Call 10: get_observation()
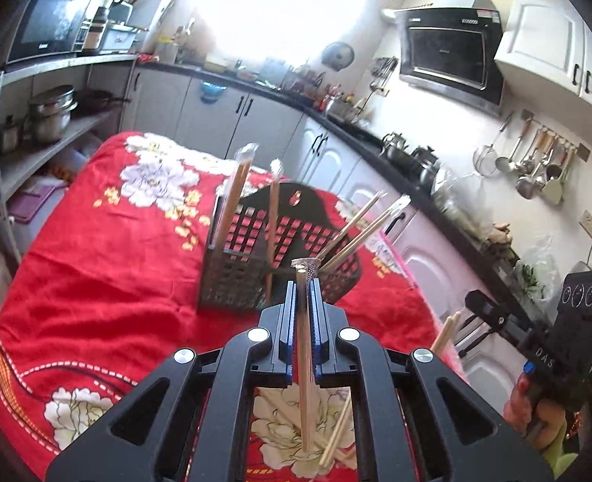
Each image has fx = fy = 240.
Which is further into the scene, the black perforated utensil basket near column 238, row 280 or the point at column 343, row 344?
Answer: black perforated utensil basket near column 238, row 280
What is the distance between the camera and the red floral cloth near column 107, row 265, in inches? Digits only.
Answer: 9.0
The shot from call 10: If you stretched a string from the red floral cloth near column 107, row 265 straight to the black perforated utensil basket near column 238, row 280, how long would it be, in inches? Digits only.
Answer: 7.0
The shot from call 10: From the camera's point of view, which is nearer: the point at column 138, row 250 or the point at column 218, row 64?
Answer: point at column 138, row 250
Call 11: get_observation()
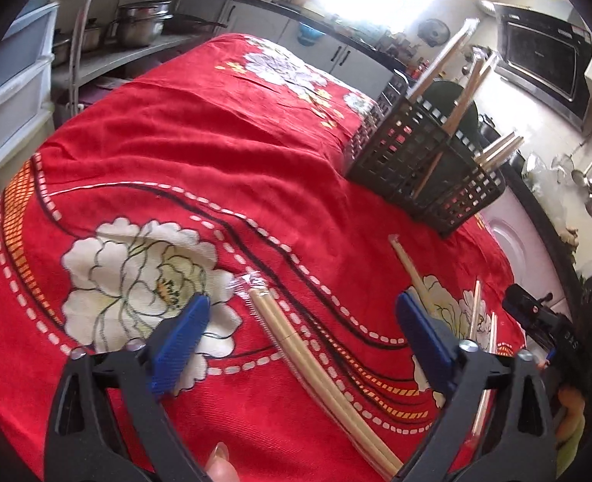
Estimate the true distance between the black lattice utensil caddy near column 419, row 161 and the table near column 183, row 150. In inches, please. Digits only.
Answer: 8.5
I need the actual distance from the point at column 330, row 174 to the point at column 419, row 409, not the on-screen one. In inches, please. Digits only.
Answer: 8.0
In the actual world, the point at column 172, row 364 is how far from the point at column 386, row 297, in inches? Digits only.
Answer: 5.7
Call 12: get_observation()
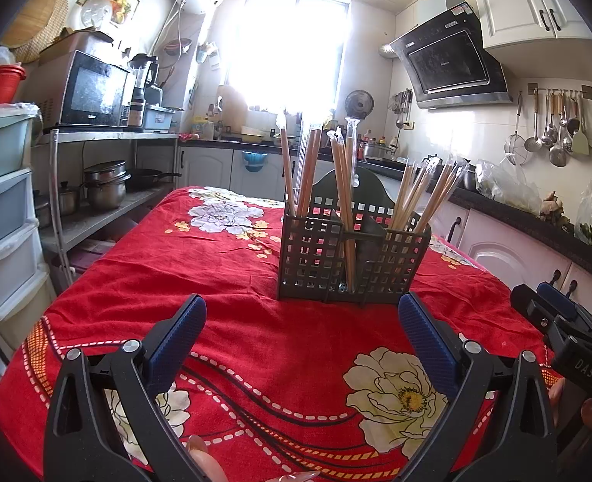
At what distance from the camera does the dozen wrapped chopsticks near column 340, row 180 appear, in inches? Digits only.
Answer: 9.1
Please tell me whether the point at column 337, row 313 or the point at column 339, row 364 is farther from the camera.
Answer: point at column 337, row 313
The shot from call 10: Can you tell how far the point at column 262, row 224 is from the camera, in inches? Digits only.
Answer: 11.2
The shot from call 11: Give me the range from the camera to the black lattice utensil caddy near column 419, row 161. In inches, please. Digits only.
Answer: 8.1
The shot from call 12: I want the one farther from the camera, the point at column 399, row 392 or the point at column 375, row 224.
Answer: point at column 375, row 224
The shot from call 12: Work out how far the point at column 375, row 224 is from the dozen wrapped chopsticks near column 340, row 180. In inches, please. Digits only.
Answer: 3.1
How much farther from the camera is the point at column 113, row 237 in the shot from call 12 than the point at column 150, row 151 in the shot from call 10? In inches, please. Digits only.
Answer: 22.9
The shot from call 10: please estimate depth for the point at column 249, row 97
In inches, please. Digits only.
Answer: 52.4
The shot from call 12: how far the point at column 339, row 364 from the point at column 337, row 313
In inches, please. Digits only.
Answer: 3.0
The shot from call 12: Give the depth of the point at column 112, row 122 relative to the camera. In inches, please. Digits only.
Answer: 26.5
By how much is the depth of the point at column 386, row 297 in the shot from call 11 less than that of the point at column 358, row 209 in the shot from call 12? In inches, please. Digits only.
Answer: 5.9
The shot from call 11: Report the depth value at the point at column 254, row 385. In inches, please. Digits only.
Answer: 3.7
